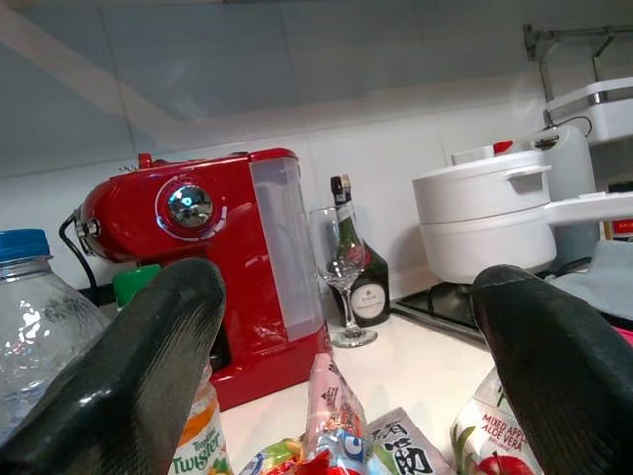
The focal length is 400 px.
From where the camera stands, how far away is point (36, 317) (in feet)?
0.49

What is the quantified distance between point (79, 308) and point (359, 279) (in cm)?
48.8

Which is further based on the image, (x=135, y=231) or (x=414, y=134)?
(x=414, y=134)

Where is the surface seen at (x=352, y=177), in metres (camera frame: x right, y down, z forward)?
(0.067, -0.116, 0.760)

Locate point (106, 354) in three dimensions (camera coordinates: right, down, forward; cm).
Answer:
(-3.1, 1.7, 6.0)

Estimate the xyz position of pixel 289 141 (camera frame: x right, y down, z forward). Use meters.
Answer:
(-0.049, -0.175, 0.716)

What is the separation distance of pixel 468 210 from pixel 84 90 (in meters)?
0.58

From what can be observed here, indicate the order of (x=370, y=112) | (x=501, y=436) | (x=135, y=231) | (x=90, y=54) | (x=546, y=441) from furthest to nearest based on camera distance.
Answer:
(x=370, y=112) > (x=90, y=54) > (x=135, y=231) > (x=501, y=436) > (x=546, y=441)

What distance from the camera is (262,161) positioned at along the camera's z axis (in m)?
0.46

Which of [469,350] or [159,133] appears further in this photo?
[159,133]

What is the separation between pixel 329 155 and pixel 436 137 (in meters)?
0.24

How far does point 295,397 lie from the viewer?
45.2cm

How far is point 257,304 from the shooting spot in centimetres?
46.8

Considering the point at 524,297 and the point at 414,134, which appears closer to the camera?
the point at 524,297

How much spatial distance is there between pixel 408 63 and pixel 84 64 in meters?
0.58

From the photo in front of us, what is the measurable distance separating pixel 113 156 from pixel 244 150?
0.659 feet

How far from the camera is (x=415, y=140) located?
0.81 metres

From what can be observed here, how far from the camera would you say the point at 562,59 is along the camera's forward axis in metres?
0.93

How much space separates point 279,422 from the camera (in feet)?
1.33

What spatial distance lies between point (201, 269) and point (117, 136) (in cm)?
61.0

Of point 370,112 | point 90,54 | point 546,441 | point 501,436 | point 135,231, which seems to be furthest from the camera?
point 370,112

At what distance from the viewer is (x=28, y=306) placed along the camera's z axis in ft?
0.49

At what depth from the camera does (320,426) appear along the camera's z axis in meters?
0.23
